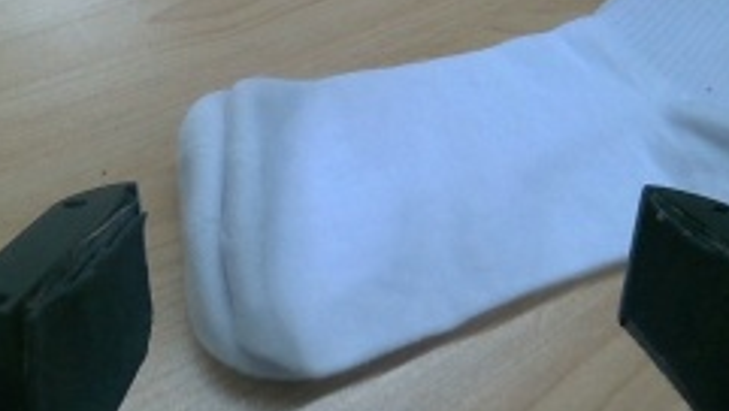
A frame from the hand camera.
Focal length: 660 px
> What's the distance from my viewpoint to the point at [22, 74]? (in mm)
187 millimeters.
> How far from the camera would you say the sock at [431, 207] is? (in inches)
6.9 inches.
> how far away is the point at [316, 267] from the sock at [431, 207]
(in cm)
3.7 centimeters.
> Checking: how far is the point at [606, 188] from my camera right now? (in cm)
18.9 centimeters.
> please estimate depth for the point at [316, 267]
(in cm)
16.0 centimeters.
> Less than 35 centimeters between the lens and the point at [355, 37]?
Yes.
